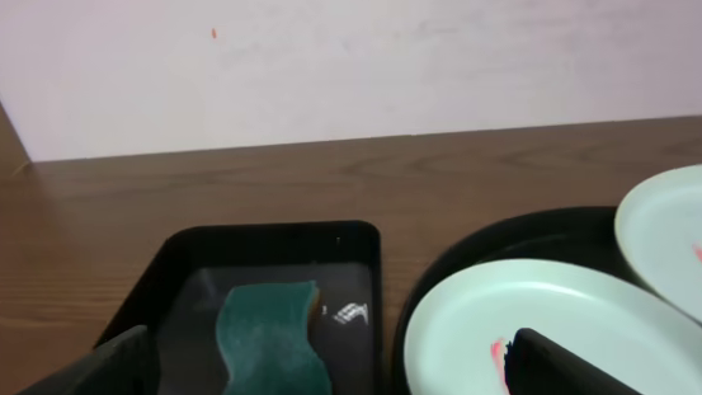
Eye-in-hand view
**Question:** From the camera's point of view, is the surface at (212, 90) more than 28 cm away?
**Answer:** Yep

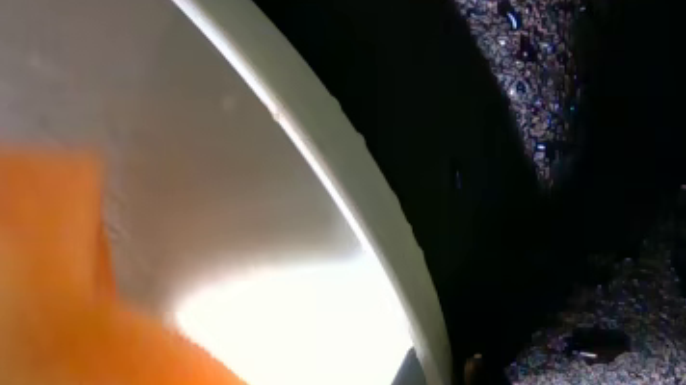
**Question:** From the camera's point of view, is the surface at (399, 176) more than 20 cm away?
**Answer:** Nope

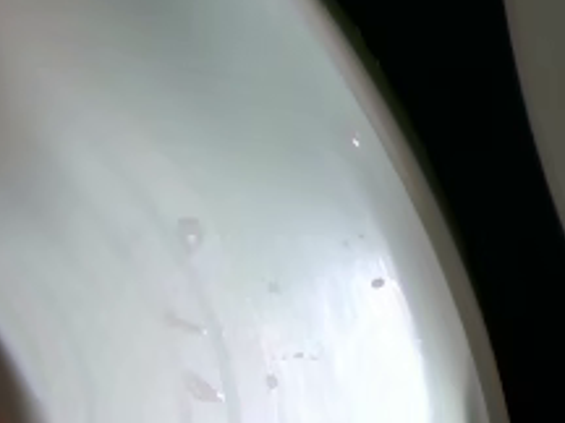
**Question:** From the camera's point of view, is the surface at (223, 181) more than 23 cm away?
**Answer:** Nope

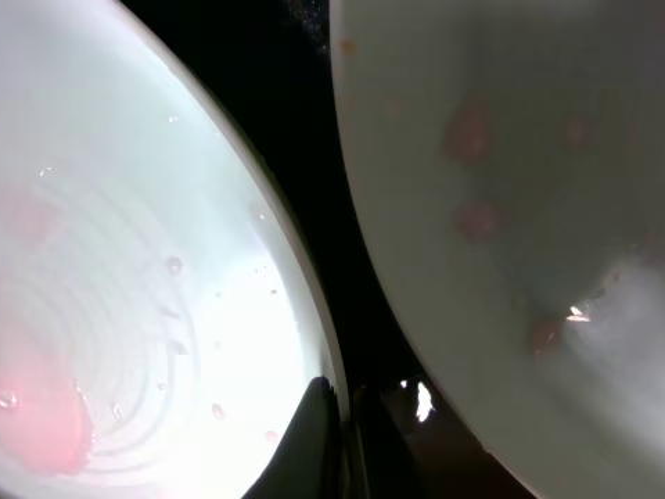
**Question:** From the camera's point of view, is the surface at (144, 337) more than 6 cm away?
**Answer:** Yep

